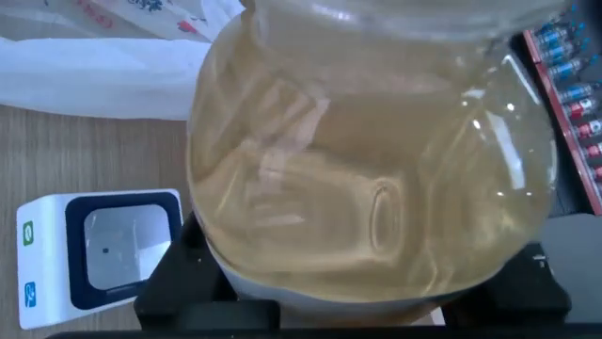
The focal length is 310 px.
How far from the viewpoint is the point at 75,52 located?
26.6 centimetres

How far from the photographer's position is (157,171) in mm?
340

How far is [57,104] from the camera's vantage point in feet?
0.911

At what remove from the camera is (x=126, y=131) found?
0.324 meters

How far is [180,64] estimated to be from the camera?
34.3cm

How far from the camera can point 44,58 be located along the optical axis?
0.253 meters

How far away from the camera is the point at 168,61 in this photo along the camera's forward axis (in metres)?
0.332

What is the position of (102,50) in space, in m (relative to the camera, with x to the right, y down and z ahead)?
(-0.182, -0.109, 0.281)

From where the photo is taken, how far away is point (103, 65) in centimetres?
28.6

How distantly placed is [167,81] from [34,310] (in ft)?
0.779

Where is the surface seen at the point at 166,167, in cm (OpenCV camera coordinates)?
(-15.3, 0.0, 35.0)

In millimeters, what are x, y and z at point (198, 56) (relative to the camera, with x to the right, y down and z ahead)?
(-120, -131, 360)

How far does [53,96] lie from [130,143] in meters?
0.077

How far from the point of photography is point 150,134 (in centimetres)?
34.6
